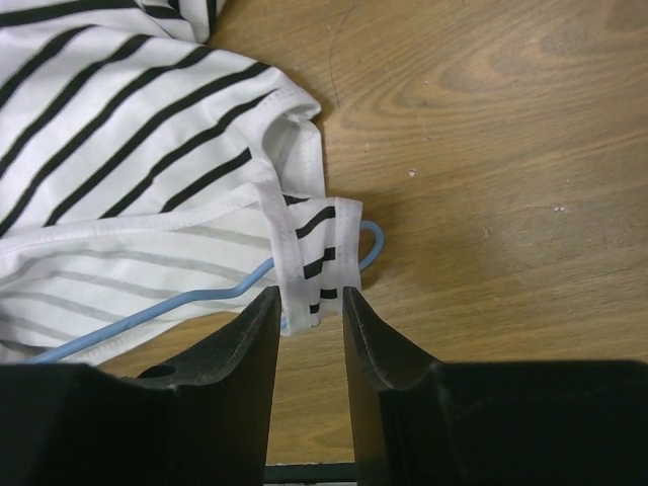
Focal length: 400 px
Which is closer: point (45, 347), point (622, 221)?
Answer:
Point (622, 221).
how far is point (78, 290) from point (549, 179) in real life
Use inches.
Answer:
10.0 inches.
how far away is point (532, 187) from point (45, 347)
Use inches.
Answer:
11.2 inches.
Please identify which of point (405, 287) and point (549, 179) is nearest the camera.
Answer:
Point (549, 179).
In this picture, how far from the camera is point (532, 187) in inches?
Answer:
6.9 inches.
What's the camera's distance to point (78, 290) in inches?
Answer:
9.0 inches.
How much distance separates the camera from point (86, 133) in inches?
Answer:
7.8 inches.
Point (622, 221) from point (86, 133), distance in inches?
Answer:
9.9 inches.
